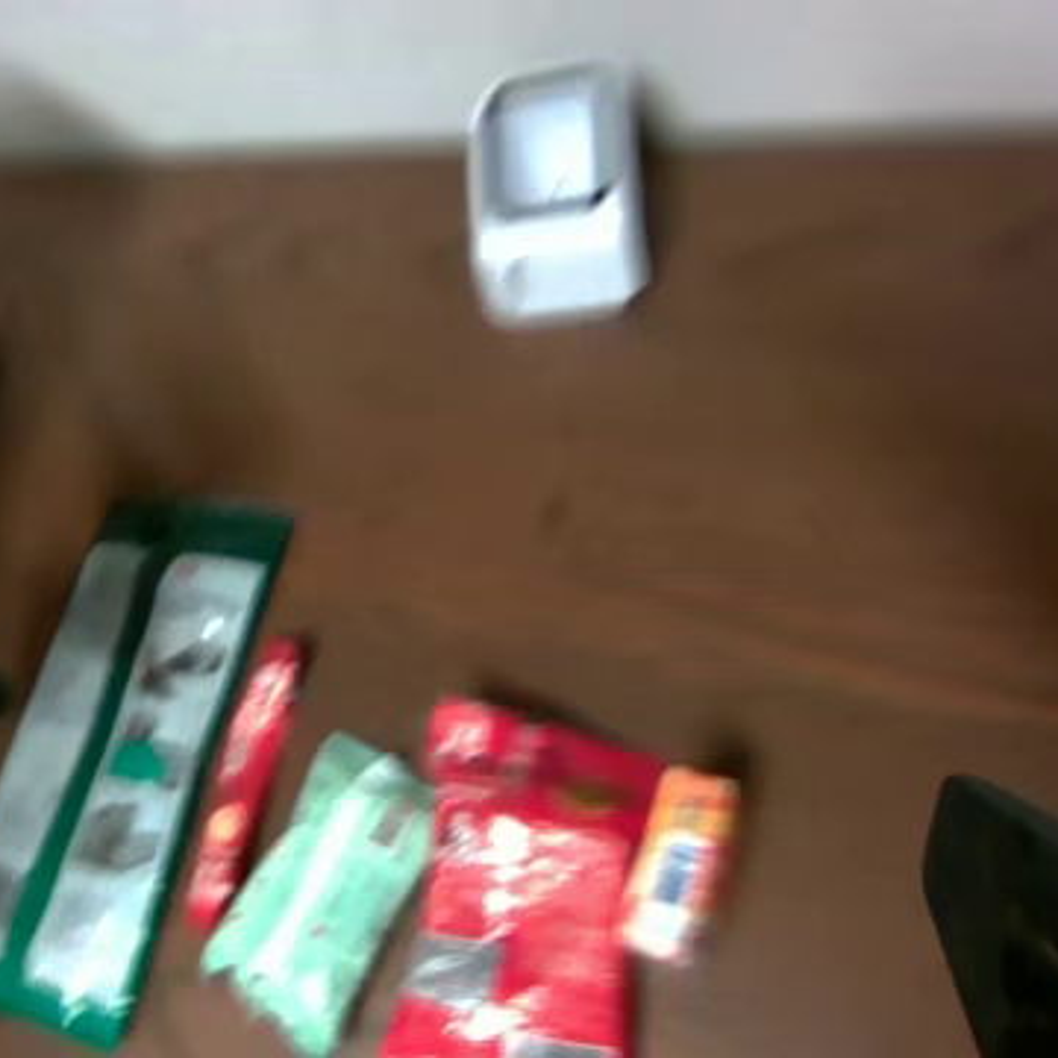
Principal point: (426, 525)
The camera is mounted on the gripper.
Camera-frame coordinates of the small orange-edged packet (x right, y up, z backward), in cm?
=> (9.5, -15.3, -37.9)
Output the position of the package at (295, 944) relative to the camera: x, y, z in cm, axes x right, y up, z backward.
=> (-6.2, -19.9, -45.1)
